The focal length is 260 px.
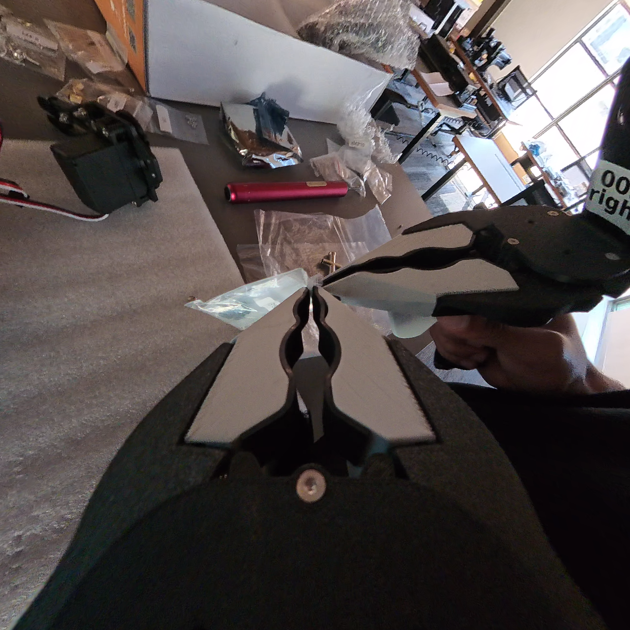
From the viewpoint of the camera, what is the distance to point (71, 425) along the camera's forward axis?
0.15 metres

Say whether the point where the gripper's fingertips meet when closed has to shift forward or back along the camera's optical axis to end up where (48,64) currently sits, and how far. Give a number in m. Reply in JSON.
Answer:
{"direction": "forward", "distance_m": 0.071}

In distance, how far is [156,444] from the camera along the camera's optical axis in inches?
2.46

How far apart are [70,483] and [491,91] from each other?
14.670 feet

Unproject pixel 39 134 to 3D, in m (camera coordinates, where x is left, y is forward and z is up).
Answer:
(0.210, 0.201, 0.138)

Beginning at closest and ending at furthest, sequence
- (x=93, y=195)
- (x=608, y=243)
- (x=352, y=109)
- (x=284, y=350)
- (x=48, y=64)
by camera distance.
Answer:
(x=284, y=350) → (x=608, y=243) → (x=93, y=195) → (x=48, y=64) → (x=352, y=109)

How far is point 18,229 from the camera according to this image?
0.562ft

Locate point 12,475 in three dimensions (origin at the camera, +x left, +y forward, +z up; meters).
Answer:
(0.153, 0.133, -0.081)

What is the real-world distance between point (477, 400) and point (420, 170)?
3601 mm

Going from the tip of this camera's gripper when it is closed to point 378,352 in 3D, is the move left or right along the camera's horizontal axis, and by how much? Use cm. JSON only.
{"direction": "right", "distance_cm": 2.2}

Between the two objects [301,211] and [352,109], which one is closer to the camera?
[301,211]

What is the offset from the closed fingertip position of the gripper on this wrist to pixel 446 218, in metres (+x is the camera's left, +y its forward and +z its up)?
(-0.087, 0.023, 0.050)

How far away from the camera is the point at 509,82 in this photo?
3301 mm

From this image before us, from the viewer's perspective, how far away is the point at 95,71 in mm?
239

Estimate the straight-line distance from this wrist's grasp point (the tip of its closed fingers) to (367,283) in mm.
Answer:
30

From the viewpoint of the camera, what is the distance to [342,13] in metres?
0.32

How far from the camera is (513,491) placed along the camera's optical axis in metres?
0.06

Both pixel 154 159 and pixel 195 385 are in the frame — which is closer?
pixel 195 385

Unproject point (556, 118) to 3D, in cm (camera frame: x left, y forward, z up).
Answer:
(-393.6, 431.1, 320.8)

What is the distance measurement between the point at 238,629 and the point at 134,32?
14.80 inches

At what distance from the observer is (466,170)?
3.75 m

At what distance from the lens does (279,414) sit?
0.227 feet

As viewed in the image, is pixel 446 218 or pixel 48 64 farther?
pixel 48 64

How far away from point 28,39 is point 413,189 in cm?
48.9

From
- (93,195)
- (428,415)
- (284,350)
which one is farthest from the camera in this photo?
(93,195)

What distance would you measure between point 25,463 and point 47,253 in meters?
0.13

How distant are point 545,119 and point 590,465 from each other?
6.54 meters
